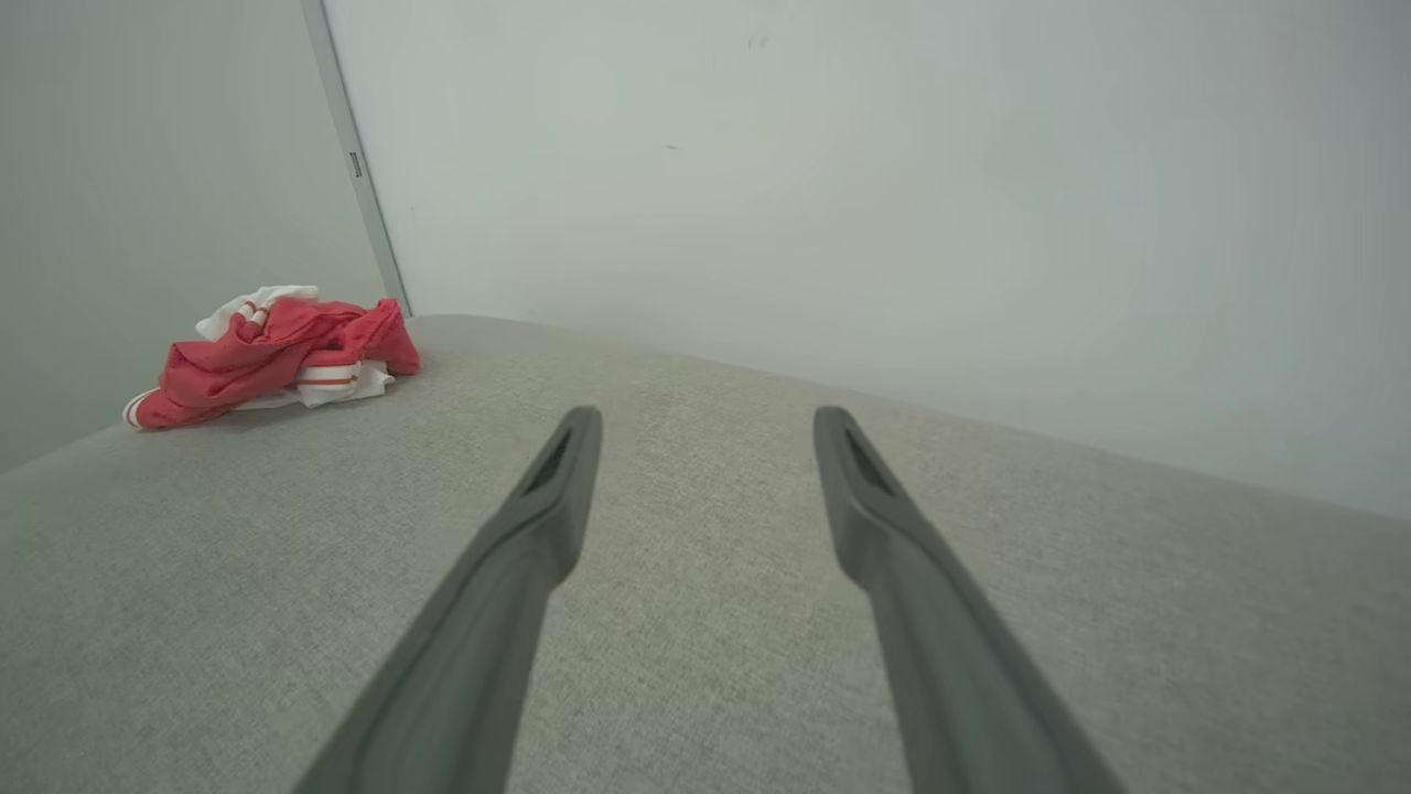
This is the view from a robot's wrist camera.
In reality, the garment at pixel (301, 351) is 9 centimeters wide.
The depth of the garment at pixel (301, 351) is 37 centimeters.
